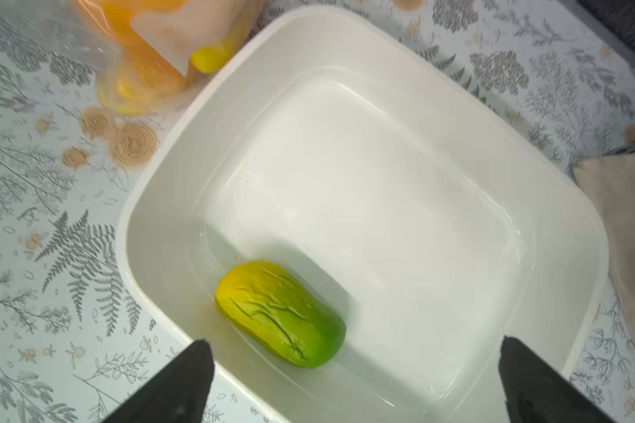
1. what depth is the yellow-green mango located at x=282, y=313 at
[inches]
Seen from the camera, the yellow-green mango located at x=282, y=313 lies at a depth of 10.0 in.
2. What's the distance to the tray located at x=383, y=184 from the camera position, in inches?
The tray located at x=383, y=184 is at a depth of 12.9 in.
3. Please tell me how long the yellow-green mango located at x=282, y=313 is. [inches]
From one end to the other, the yellow-green mango located at x=282, y=313 is roughly 4.6 in.
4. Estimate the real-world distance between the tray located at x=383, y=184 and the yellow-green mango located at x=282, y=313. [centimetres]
The vector from the tray located at x=383, y=184 to the yellow-green mango located at x=282, y=313 has a length of 15.7 cm.
